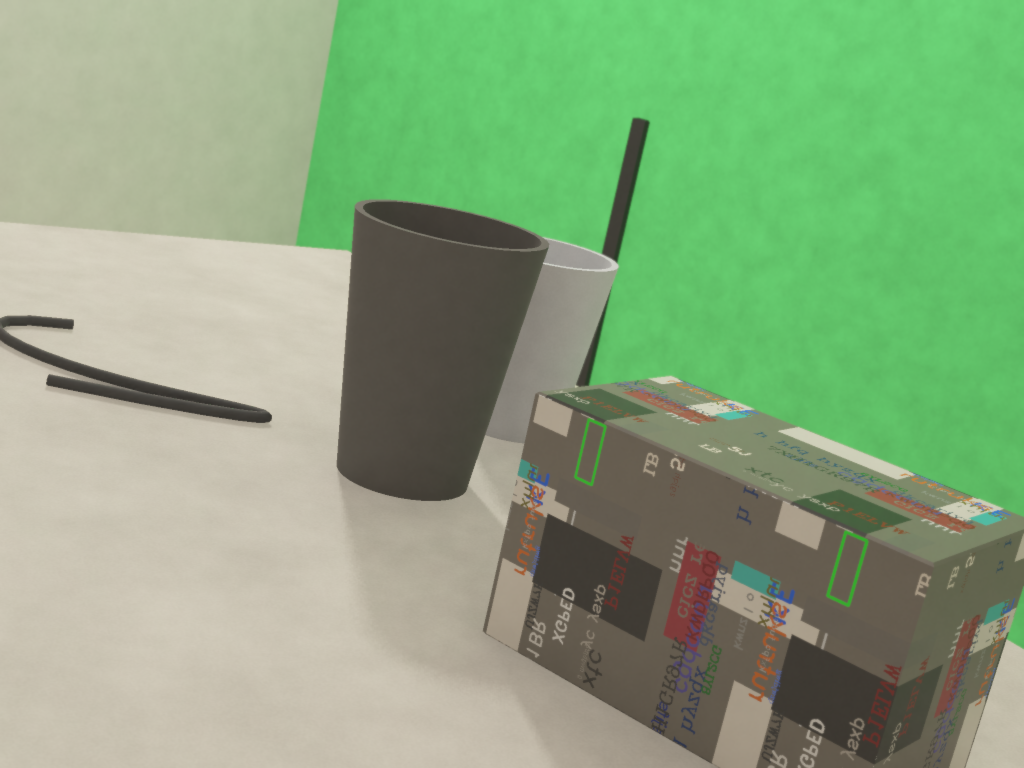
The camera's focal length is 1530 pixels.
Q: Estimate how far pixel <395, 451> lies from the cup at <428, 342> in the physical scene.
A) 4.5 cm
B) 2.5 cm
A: A
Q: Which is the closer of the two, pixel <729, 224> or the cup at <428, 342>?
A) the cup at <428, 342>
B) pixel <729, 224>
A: A
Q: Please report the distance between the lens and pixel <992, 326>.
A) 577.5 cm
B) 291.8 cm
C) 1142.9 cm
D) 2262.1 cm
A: B
